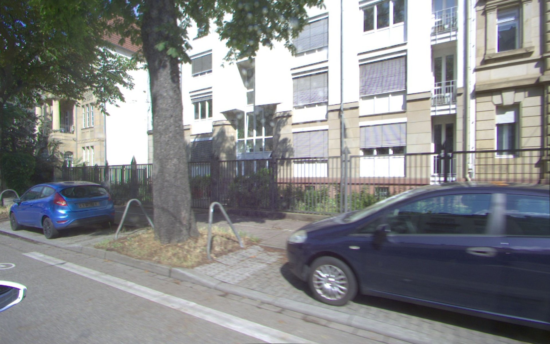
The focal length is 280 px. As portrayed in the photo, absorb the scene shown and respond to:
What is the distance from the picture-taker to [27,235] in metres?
8.03

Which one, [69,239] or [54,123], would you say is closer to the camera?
[69,239]

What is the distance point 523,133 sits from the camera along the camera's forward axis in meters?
10.7

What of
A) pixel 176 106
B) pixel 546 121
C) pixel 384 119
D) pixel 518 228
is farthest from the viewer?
pixel 384 119

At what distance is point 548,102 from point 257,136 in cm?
1401

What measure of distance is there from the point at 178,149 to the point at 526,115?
41.4ft

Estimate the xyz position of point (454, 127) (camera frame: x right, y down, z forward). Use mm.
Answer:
(7952, -2100, 12469)

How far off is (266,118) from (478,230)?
1699 cm

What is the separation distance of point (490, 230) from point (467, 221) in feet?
3.65

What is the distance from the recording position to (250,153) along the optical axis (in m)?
18.2

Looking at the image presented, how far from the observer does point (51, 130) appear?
25.9 metres

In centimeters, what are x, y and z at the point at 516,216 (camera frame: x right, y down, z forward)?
(236, 37, 275)

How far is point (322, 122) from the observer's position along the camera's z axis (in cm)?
1488

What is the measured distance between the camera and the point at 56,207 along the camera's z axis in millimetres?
7466

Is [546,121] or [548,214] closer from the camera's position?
[548,214]

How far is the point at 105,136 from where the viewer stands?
1061 inches

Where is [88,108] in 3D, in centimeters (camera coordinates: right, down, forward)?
(-1867, -659, 2813)

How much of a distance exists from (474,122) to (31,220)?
16.0 metres

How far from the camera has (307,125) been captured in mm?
15386

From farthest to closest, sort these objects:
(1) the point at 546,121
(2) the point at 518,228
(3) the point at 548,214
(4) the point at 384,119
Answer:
(4) the point at 384,119 > (1) the point at 546,121 > (3) the point at 548,214 > (2) the point at 518,228

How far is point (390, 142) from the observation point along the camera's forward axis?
13.2 m

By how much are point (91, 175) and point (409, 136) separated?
17.0 meters

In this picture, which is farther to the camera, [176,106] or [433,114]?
[433,114]
